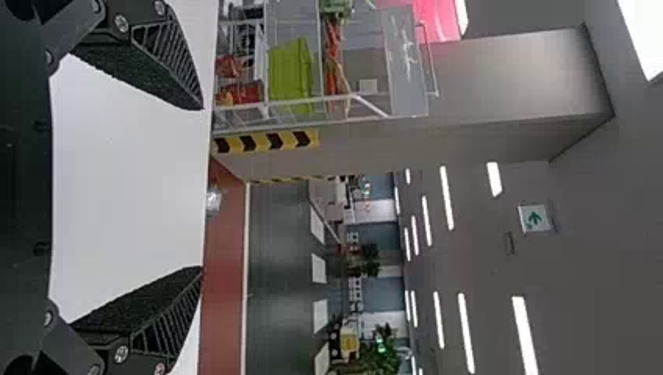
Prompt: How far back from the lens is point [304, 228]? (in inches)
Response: Roughly 242.2 in.

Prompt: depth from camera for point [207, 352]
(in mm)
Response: Its depth is about 2172 mm.

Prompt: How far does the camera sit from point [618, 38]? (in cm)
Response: The depth is 205.4 cm.

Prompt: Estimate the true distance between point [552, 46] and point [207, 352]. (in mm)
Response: It comes to 3096 mm.

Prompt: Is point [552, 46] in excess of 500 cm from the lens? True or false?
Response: False.

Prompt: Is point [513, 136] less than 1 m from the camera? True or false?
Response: False.

